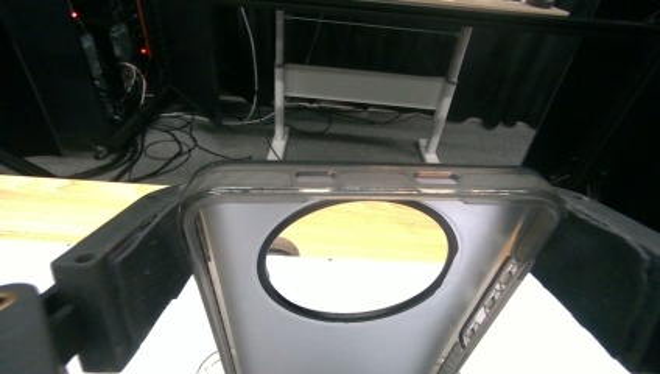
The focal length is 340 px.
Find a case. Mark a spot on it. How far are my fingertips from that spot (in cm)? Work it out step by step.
Where the fingertips would meet: at (355, 206), depth ≈ 11.2 cm
Case: at (494, 206), depth ≈ 6.8 cm
Ahead = object depth − fingertip depth = 6.8 − 11.2 = -4.4 cm
Right of the fingertips ≈ 2.5 cm
Down from the fingertips ≈ -0.3 cm
Distance = √(ahead² + right² + down²) = √((-4.4)² + 2.5² + (-0.3)²) = 5.1 cm
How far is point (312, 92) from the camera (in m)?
1.568
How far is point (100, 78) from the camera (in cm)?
143.1
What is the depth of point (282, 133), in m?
1.653
